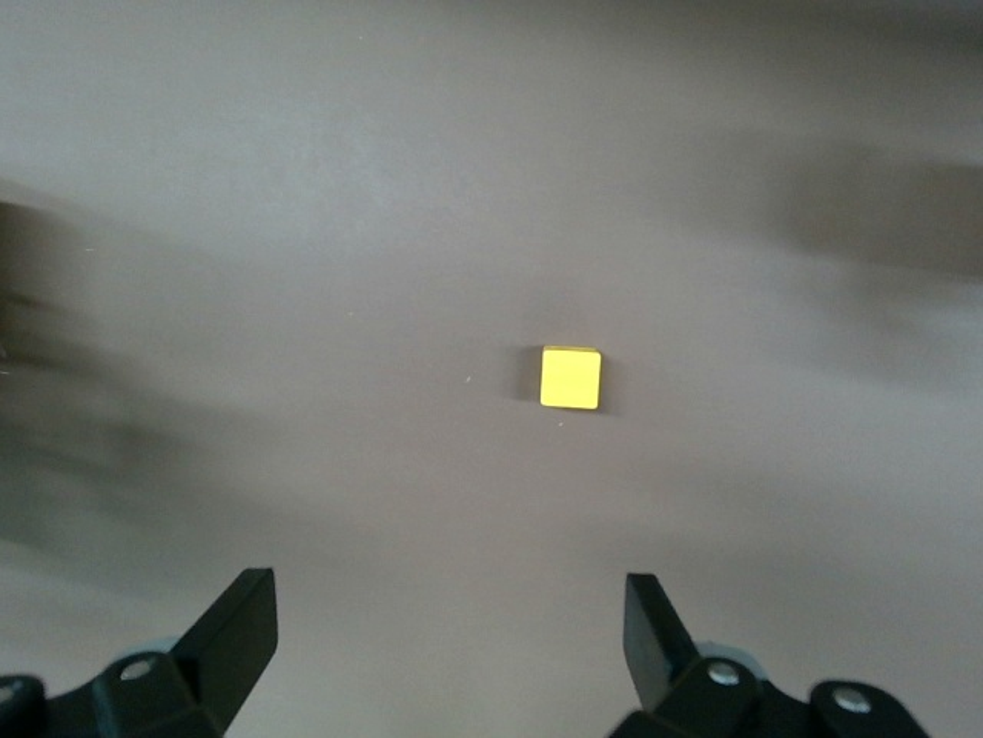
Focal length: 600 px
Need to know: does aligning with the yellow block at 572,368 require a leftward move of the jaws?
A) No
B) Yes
A
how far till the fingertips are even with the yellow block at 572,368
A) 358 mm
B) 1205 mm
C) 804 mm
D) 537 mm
A
